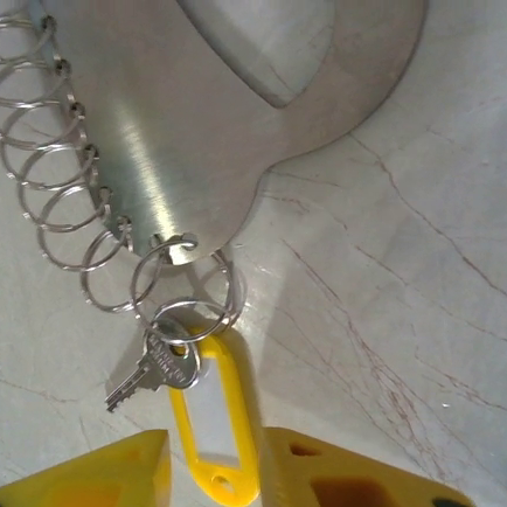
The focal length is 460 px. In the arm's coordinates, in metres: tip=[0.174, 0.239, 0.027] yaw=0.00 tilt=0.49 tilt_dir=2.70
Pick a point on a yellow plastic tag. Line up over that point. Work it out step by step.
Yellow plastic tag: pixel (212, 432)
Going straight down, the gripper lands at: (245, 413)
Gap right in the image ≈ -0.011 m
Gap up in the image ≈ -0.011 m
Image right, in the arm's axes = (cos(yaw), sin(yaw)) = (cos(0.00), sin(0.00)) = (1.000, 0.000)
Image up, in the arm's axes = (-sin(yaw), cos(yaw)) = (0.000, 1.000)
Move = gap right · image right + gap up · image up = -0.011 · (1.000, 0.000) + (-0.011) · (0.000, 1.000) = (-0.011, -0.011) m
Target = tip + move = (0.174, 0.239) + (-0.011, -0.011) = (0.163, 0.228) m
Length of the move = √((-0.011)² + (-0.011)²) = 0.016 m
Lined up before the move (within 0.02 m)? 0.016 < 0.02, so yes
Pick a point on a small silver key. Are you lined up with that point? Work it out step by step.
Small silver key: pixel (168, 362)
Going straight down, the gripper lands at: (245, 413)
Gap right in the image ≈ -0.022 m
Gap up in the image ≈ 0.008 m
Image right, in the arm's axes = (cos(yaw), sin(yaw)) = (cos(0.00), sin(0.00)) = (1.000, 0.000)
Image up, in the arm's axes = (-sin(yaw), cos(yaw)) = (0.000, 1.000)
Move = gap right · image right + gap up · image up = -0.022 · (1.000, 0.000) + 0.008 · (0.000, 1.000) = (-0.022, 0.008) m
Target = tip + move = (0.174, 0.239) + (-0.022, 0.008) = (0.152, 0.247) m
Length of the move = √((-0.022)² + 0.008²) = 0.023 m
Lined up (within 0.02 m)? 0.023 ≥ 0.02, so no
